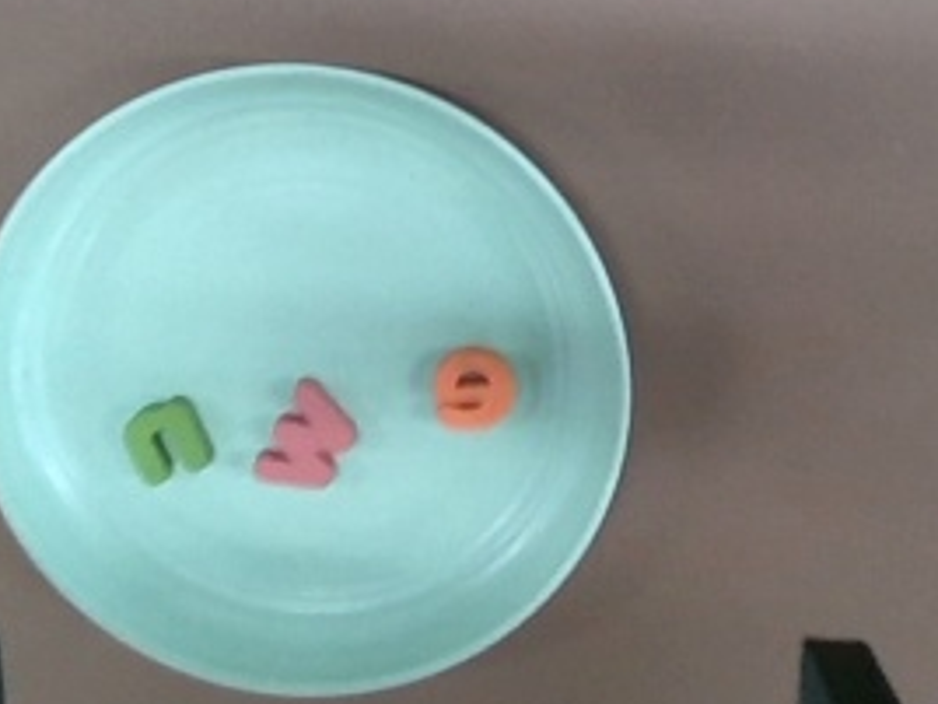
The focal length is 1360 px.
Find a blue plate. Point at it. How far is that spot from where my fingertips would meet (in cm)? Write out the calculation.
Where the fingertips would meet: pixel (413, 667), depth ≈ 16.4 cm
Blue plate: pixel (257, 229), depth ≈ 41.6 cm
Ahead = object depth − fingertip depth = 41.6 − 16.4 = 25.2 cm
Right of the fingertips ≈ -6.4 cm
Down from the fingertips ≈ -4.3 cm
Straight-line distance = √(ahead² + right² + down²) = √(25.2² + (-6.4)² + (-4.3)²) = 26.4 cm
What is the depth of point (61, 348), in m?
0.421
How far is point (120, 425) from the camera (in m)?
0.430
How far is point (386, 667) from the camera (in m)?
0.424
